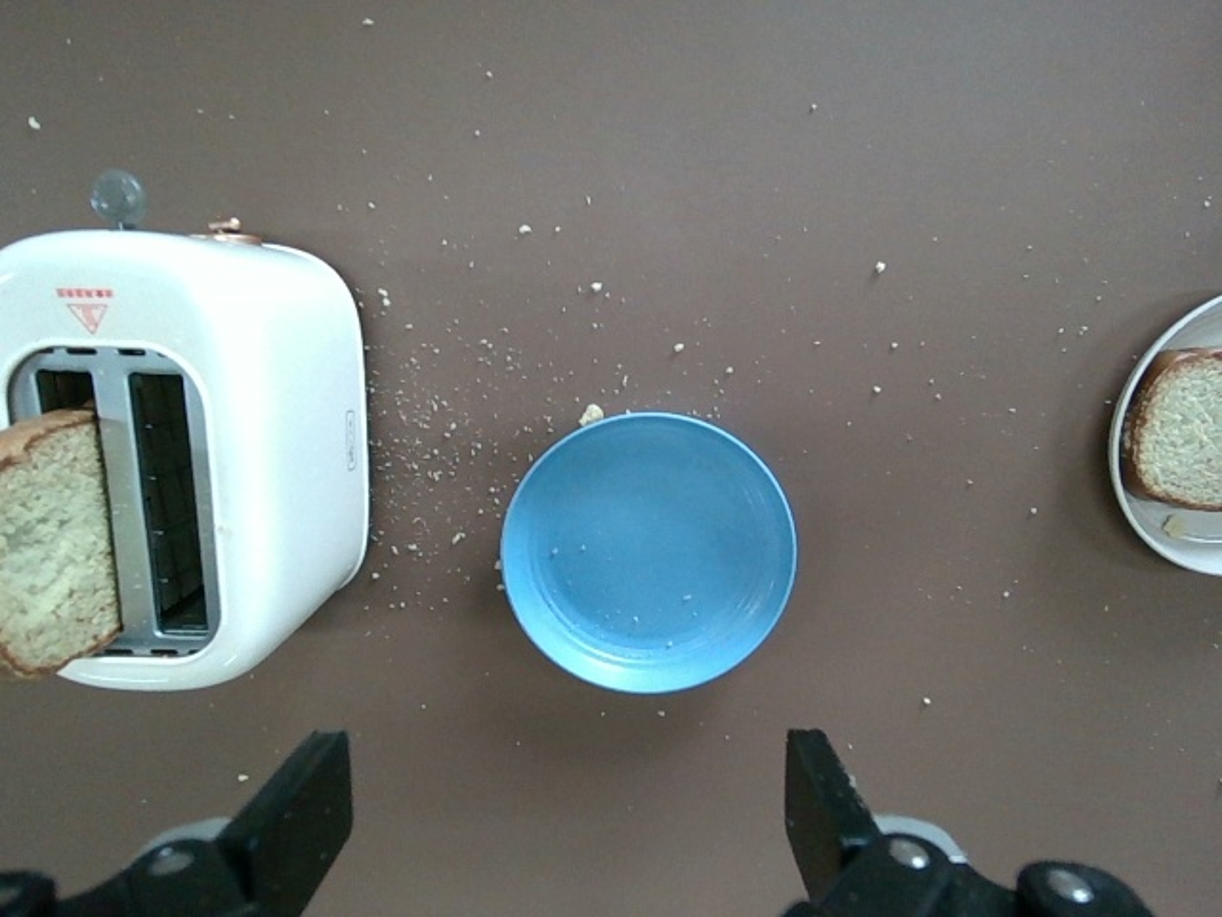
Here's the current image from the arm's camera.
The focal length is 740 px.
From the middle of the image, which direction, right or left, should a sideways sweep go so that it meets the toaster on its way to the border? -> Left.
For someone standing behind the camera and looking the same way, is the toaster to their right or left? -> Left.
